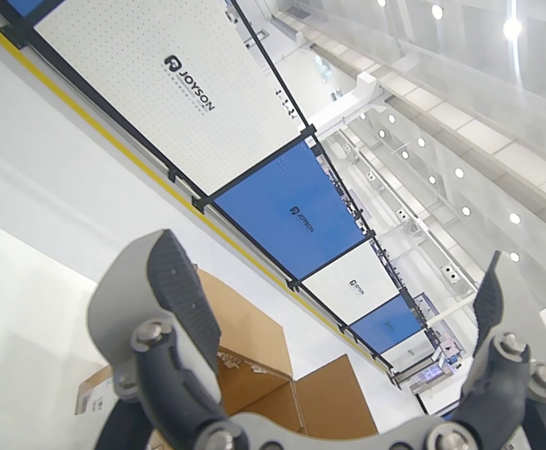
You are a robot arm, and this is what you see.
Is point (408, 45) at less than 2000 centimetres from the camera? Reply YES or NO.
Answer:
YES.
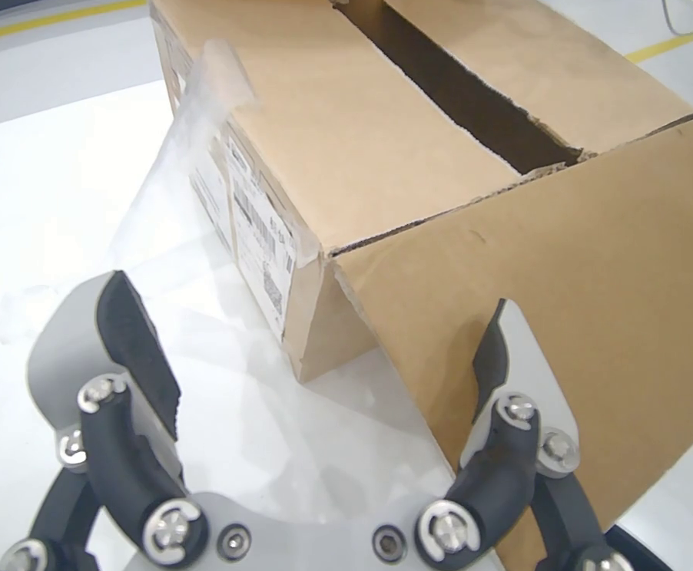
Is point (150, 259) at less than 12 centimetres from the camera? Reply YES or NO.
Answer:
NO.
